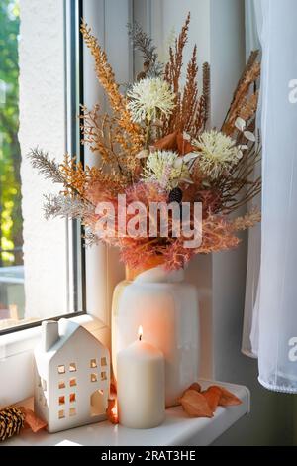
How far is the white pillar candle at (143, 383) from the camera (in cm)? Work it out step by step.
Edges: (140, 326), (140, 428)
True size ≈ 17.9 cm
Size in the image = 428 - 326 = 102 px
Focal length ≈ 450 px
Distance from the camera = focal length × true size / size in the image = 450 × 17.9 / 102 = 79.0 cm
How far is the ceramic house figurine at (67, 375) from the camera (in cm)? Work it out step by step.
Edges: (69, 319), (69, 429)
True size ≈ 19.7 cm
Size in the image = 429 - 319 = 110 px
Distance from the camera = focal length × true size / size in the image = 450 × 19.7 / 110 = 80.6 cm
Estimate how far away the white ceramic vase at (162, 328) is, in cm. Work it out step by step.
Edges: (166, 269), (166, 405)
True size ≈ 26.7 cm
Size in the image = 405 - 269 = 136 px
Distance from the camera = focal length × true size / size in the image = 450 × 26.7 / 136 = 88.3 cm
